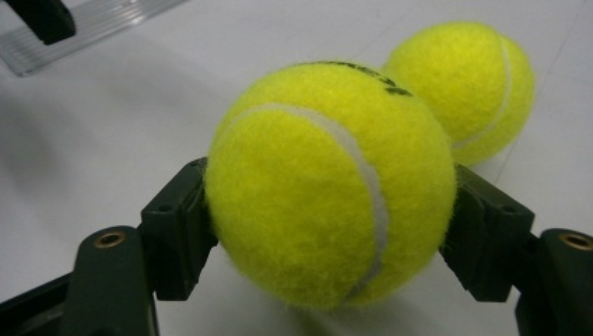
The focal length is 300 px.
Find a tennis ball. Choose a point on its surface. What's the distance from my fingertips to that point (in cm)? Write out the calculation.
Where the fingertips would meet: at (319, 191), depth ≈ 11.2 cm
Tennis ball: at (330, 171), depth ≈ 5.0 cm
Forward = object depth − fingertip depth = 5.0 − 11.2 = -6.2 cm
Right of the fingertips ≈ -0.3 cm
Down from the fingertips ≈ -0.8 cm
Total distance = √(forward² + right² + down²) = √((-6.2)² + (-0.3)² + (-0.8)²) = 6.3 cm
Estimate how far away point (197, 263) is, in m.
0.076
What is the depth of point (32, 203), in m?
0.155
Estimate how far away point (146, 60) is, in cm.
24.0
